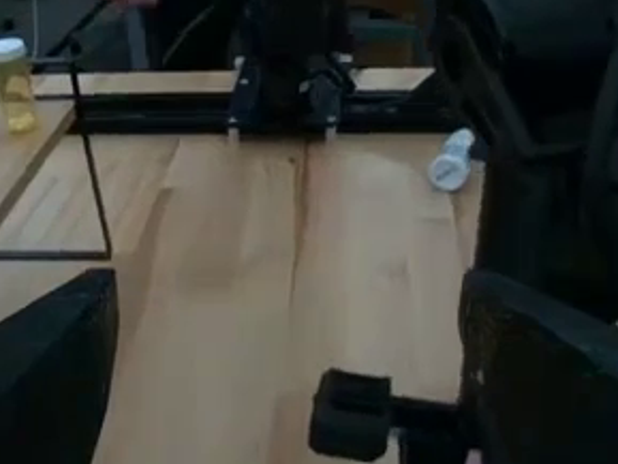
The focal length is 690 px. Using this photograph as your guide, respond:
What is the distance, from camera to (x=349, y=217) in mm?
647

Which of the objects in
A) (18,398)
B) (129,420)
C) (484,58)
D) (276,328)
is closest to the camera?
(18,398)

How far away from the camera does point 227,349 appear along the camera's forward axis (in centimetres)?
50.5

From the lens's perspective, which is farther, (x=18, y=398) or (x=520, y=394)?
(x=520, y=394)

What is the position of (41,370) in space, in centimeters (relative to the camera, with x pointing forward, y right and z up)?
(7.3, -2.9, -1.5)

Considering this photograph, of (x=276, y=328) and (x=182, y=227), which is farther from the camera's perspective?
(x=182, y=227)

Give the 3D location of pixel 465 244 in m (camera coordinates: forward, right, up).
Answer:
(0.611, 0.131, -0.010)

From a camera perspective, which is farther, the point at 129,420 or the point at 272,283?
the point at 272,283

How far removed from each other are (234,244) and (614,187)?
415mm

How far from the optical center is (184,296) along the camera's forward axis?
1.810ft

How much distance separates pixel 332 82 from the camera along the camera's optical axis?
77.9 cm

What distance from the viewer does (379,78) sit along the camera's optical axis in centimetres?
91.2

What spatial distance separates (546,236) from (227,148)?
1.785 feet

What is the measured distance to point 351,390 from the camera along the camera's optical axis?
0.327 metres

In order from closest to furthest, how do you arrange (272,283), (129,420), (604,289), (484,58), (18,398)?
1. (18,398)
2. (604,289)
3. (484,58)
4. (129,420)
5. (272,283)

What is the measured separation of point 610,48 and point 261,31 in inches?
18.68

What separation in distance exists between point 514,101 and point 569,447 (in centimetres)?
19.8

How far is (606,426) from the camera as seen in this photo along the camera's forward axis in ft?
0.255

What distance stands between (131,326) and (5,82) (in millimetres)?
202

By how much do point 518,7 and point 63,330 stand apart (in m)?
0.233

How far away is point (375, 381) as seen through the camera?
340mm

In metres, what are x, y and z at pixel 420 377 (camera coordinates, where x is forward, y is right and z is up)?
(0.484, 0.073, -0.097)

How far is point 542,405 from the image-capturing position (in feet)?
0.292
